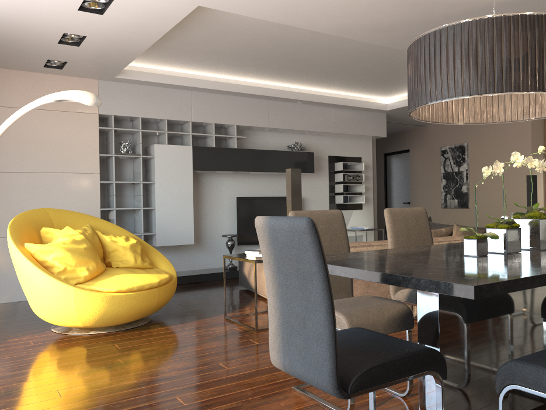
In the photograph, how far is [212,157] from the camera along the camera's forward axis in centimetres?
700

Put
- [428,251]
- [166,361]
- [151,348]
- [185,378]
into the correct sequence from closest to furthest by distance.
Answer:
[428,251] → [185,378] → [166,361] → [151,348]

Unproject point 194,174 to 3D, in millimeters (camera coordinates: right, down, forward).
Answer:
(-1079, -421, 7283)

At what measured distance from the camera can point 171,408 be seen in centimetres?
263

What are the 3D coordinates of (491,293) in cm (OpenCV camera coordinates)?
(65, 26, 146)

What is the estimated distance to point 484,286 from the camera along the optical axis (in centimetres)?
144

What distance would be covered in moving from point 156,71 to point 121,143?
3.22ft

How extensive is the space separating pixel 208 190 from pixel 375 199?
3.37 m

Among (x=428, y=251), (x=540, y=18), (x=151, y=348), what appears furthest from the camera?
(x=151, y=348)

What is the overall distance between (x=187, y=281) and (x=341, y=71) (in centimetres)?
334

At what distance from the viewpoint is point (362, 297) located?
276 cm

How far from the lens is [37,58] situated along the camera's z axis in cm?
545

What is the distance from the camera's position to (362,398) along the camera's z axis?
2611 millimetres

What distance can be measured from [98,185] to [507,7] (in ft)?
15.6

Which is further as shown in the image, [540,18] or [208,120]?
[208,120]

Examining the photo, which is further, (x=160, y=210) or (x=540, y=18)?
(x=160, y=210)

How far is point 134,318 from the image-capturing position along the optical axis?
4.32m

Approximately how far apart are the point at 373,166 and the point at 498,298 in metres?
7.22

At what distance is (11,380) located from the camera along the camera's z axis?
126 inches

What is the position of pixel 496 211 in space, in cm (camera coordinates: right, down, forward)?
(371, 11, 818)

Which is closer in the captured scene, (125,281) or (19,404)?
(19,404)

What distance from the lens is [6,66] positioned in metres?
5.78

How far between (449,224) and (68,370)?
24.7 ft
